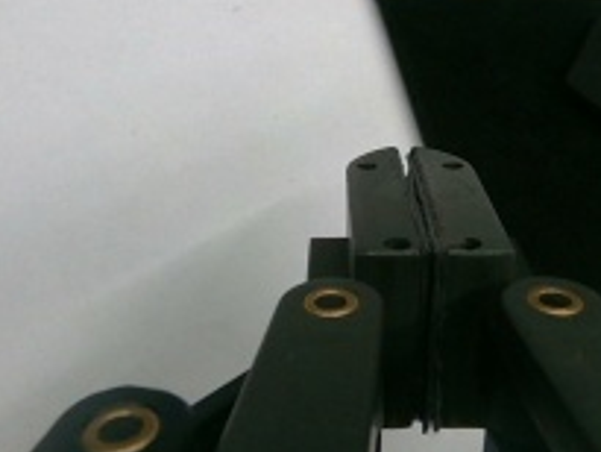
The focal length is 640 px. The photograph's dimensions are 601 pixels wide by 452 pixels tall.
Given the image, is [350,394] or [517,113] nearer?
[350,394]

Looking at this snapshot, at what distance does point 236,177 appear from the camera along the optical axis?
145 millimetres

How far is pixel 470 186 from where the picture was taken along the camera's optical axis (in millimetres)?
101

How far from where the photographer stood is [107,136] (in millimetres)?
144

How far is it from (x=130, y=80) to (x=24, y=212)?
0.040m

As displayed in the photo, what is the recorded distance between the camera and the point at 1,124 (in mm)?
141

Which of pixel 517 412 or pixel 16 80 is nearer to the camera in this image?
pixel 517 412

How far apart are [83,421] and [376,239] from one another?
1.70 inches

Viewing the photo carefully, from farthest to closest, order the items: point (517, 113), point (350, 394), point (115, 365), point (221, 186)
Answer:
point (517, 113) → point (221, 186) → point (115, 365) → point (350, 394)

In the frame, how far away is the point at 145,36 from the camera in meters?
0.159

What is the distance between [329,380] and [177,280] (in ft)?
0.241

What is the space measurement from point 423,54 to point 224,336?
9.6cm

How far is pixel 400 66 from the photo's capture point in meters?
0.171

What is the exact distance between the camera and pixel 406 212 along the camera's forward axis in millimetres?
94

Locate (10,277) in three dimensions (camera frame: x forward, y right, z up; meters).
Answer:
(0.126, -0.054, -0.010)

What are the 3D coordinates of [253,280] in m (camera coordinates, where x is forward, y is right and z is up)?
(0.134, -0.009, -0.011)

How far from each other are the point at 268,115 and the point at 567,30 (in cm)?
10.2

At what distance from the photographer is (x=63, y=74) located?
5.88 inches

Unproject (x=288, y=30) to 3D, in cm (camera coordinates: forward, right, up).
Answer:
(16.9, -0.3, 5.1)

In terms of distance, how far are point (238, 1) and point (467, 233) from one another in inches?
4.35

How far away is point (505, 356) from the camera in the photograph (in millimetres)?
75

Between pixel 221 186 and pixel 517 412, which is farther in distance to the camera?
pixel 221 186

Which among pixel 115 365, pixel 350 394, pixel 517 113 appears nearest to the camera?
pixel 350 394
